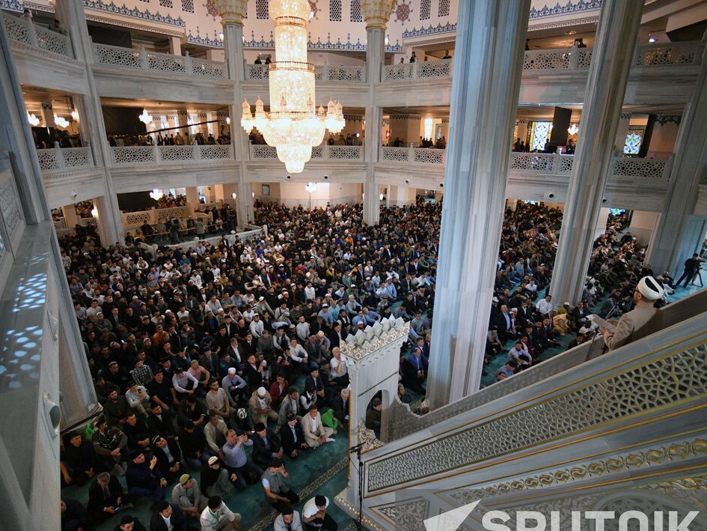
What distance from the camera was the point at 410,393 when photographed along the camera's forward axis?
6318 mm

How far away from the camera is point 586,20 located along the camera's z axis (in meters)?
13.6

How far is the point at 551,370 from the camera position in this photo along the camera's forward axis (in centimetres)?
358

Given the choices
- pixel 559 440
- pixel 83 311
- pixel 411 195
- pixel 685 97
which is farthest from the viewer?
pixel 411 195

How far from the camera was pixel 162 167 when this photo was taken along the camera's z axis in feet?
40.9

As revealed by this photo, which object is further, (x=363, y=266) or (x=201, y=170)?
(x=201, y=170)

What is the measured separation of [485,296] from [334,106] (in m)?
4.53

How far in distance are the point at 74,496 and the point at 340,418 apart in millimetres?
3139

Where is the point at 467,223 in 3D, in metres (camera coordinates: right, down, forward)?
(1.36, -0.48, 5.00)

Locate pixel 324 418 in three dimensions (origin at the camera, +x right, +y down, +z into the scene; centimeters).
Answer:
(-38, 203, 539)

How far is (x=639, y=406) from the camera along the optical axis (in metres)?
1.95

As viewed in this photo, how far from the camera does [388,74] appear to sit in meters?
13.9

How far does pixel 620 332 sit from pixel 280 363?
451cm

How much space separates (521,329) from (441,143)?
1024cm

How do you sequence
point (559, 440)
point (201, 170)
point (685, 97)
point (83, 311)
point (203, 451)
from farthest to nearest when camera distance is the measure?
point (201, 170), point (685, 97), point (83, 311), point (203, 451), point (559, 440)

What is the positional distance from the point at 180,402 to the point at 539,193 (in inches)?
376

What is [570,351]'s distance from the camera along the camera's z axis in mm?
3473

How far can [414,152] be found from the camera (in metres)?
14.0

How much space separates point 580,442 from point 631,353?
576 millimetres

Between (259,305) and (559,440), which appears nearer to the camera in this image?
(559,440)

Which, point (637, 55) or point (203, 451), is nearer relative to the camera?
point (203, 451)

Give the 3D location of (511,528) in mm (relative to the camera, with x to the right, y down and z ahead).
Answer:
(1070, 1784, 2701)

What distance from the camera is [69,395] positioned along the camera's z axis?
5113 millimetres
